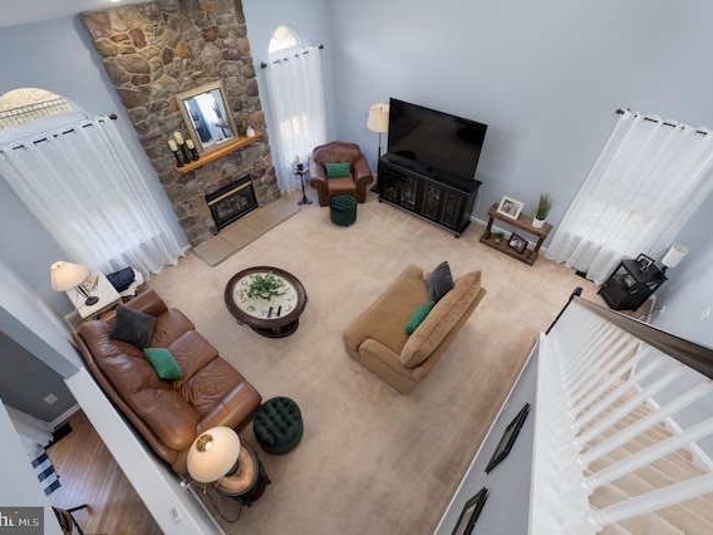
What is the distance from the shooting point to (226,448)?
92.7 inches

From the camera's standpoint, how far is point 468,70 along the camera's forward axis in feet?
14.6

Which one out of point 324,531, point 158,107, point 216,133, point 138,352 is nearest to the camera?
point 324,531

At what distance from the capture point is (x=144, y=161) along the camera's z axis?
4.33 meters

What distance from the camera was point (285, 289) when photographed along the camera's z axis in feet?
13.6

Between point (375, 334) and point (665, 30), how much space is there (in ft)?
13.1

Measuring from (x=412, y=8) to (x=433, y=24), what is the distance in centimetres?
38

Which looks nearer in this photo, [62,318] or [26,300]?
[26,300]

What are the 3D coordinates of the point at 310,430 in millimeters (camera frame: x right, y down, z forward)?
(-456, 1622, 3410)

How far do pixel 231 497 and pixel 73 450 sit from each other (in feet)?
5.63

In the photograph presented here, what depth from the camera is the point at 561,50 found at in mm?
3748

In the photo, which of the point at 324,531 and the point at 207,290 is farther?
the point at 207,290

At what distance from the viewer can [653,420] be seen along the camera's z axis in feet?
2.95

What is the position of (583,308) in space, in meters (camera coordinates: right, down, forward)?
(1.64, 0.29, 2.46)

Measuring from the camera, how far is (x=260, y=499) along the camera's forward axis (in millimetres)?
3013

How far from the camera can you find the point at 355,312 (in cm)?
442

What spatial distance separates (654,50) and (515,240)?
8.21ft

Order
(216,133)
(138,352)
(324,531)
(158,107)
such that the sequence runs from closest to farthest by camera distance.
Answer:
1. (324,531)
2. (138,352)
3. (158,107)
4. (216,133)

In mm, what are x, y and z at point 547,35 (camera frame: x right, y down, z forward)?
(2114, -2556, 3749)

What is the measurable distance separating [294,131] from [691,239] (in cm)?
566

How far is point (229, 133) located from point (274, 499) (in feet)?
15.2

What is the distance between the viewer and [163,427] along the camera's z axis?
2.74m

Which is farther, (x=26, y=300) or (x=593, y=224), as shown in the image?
(x=593, y=224)
